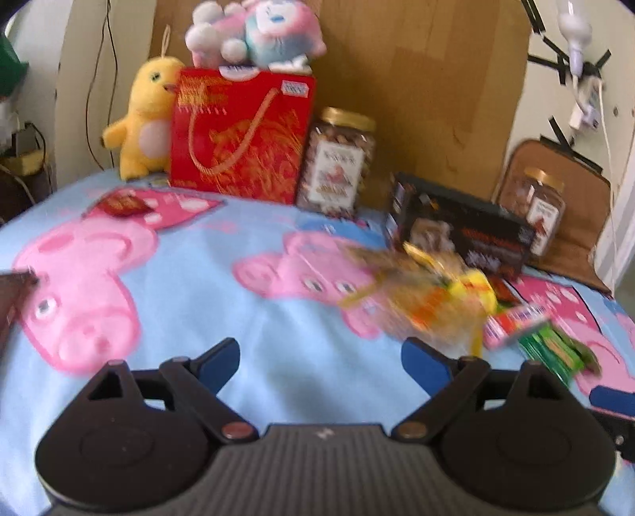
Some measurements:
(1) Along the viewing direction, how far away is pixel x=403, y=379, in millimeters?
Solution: 185mm.
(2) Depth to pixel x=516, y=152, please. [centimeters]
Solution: Roughly 45.9cm.
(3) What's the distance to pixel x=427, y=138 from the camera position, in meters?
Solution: Around 0.482m.
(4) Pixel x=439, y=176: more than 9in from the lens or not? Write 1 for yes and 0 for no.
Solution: 1
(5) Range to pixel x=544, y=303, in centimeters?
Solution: Estimated at 32.0cm.
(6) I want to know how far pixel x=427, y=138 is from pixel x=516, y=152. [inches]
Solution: Roughly 7.6in in a straight line.
